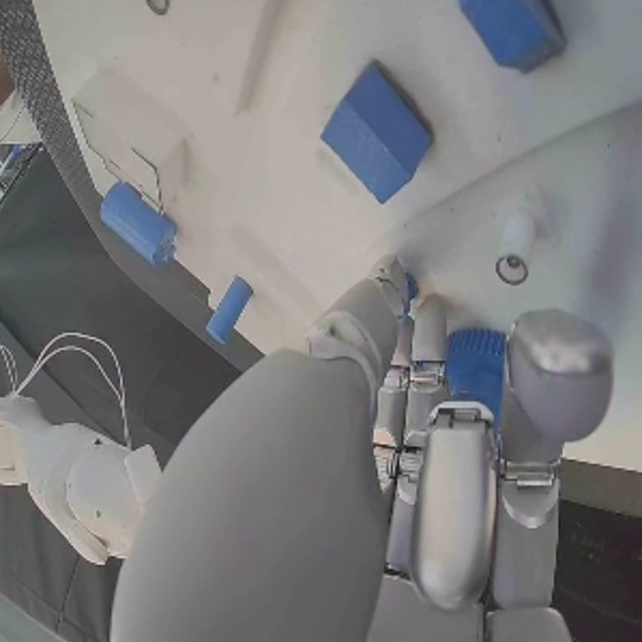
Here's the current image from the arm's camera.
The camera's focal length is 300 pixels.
**Question:** depth of the surface at (404, 239) relative to the surface at (357, 86), how much more
Roughly is fine.
**Answer:** 2 inches

**Question:** I'm checking: the surface at (271, 155) further than 8 inches from the camera? Write 1 for yes and 0 for no.
**Answer:** 0

**Question:** Need depth of the surface at (295, 86) from the camera. Roughly is fine.
**Answer:** 3 inches

**Question:** Estimate the distance from the camera to the surface at (314, 194). Roughly is fine.
**Answer:** 5 inches

**Question:** Does the surface at (232, 97) lie beyond 8.2 inches of the camera? Write 1 for yes and 0 for no.
**Answer:** 0

**Question:** Quick check: how far is the surface at (404, 239) from the surface at (357, 86)? Roughly is fine.
**Answer:** 2 inches

**Question:** In this photo, does the surface at (200, 357) lie less than 20 inches from the point the shot was taken from? Write 1 for yes and 0 for no.
**Answer:** 0

**Question:** What is the Euclidean distance between the surface at (314, 194) and the surface at (200, 357)? Roughly is fine.
**Answer:** 49 inches

